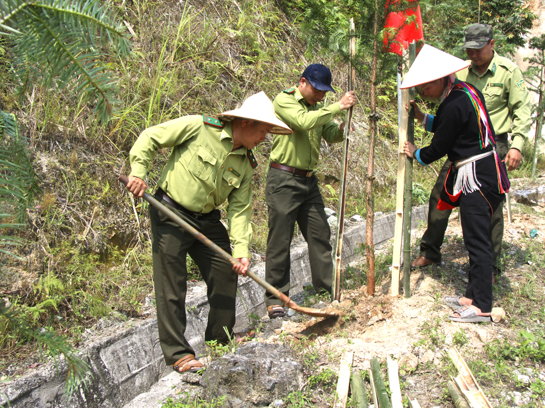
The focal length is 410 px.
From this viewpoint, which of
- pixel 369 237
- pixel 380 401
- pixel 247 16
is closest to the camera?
pixel 380 401

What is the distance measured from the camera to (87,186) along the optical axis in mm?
3943

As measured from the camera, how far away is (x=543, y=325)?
3293 millimetres

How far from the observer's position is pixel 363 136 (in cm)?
767

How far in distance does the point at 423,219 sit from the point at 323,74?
435cm

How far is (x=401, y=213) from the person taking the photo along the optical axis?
360 centimetres

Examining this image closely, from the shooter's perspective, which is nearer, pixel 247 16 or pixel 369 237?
pixel 369 237

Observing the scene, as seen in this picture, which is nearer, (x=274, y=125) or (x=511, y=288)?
(x=274, y=125)

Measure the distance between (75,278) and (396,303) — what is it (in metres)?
2.68

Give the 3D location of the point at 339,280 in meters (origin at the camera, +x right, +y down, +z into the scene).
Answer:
(0.62, 0.70, 3.81)

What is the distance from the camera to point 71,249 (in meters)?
3.49

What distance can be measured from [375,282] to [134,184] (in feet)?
8.27

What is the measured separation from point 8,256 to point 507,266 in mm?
4652

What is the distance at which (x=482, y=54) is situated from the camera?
3.98 meters

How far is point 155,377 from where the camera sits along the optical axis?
305 cm

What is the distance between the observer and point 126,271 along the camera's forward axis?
3.73 meters

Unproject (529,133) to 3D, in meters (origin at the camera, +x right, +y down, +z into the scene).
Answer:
(7.99, -2.18, 12.73)

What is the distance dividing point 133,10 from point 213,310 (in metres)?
4.34

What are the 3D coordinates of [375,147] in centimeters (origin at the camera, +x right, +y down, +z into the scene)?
(200, -110, 800)

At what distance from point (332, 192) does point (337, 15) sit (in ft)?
9.90

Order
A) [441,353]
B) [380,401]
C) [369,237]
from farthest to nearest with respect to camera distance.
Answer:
[369,237]
[441,353]
[380,401]

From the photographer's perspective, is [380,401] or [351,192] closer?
[380,401]

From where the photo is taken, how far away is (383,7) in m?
3.47
